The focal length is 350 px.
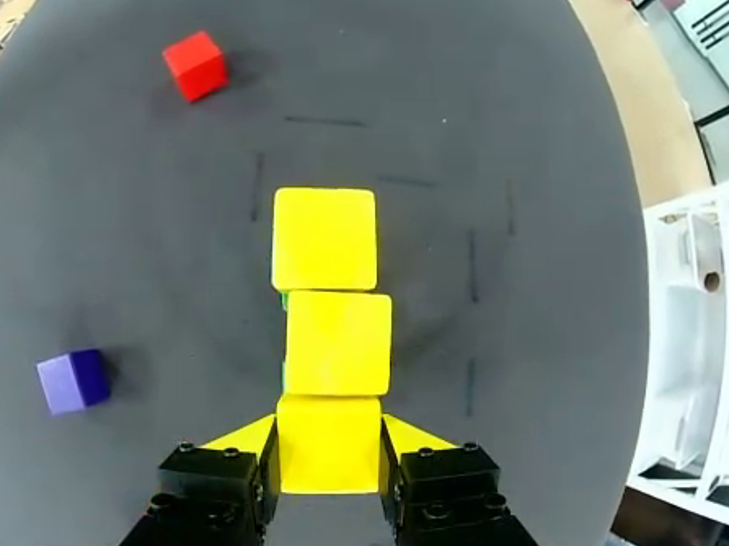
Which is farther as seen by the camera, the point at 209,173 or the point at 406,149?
the point at 406,149

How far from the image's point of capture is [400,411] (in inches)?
7.20

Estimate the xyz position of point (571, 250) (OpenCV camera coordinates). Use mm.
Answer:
(152, -19, 221)

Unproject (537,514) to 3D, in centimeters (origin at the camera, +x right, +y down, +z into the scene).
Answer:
(13.8, 18.1, 19.2)

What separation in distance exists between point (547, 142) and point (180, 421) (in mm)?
315

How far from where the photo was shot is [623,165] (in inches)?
9.84

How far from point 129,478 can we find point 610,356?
353 mm

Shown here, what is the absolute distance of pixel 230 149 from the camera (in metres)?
0.183

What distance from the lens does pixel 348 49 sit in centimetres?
20.8

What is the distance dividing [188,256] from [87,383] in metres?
0.092

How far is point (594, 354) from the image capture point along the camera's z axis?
8.48 inches

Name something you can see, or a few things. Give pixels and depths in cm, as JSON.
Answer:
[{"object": "end yellow cube", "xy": [330, 442], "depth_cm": 8.8}]

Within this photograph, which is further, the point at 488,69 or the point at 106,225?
the point at 488,69

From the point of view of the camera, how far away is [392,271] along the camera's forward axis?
192mm

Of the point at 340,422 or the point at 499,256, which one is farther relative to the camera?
the point at 499,256

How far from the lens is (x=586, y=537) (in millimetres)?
199

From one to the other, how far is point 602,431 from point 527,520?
0.309ft

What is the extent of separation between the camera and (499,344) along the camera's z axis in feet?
0.655
